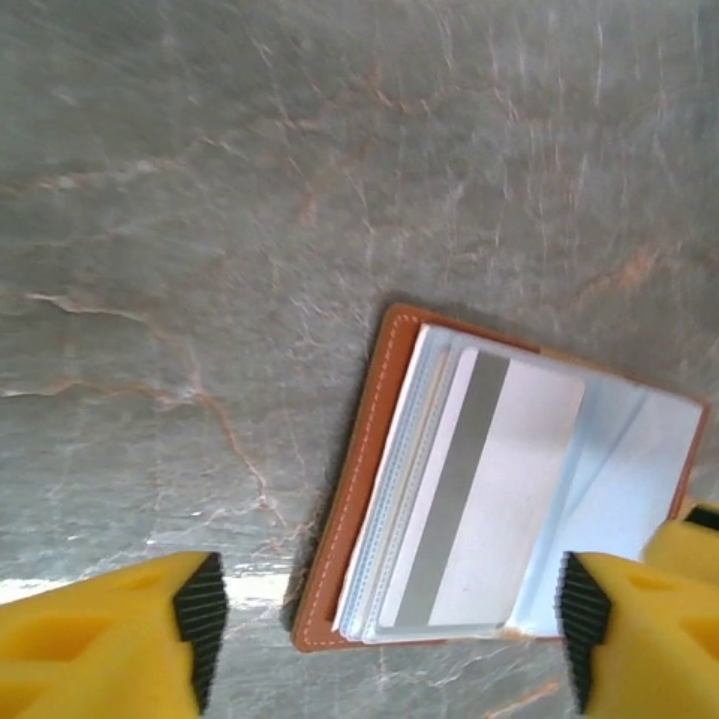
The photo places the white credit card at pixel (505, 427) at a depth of 183 mm.
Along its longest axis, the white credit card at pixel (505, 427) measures 88 mm.
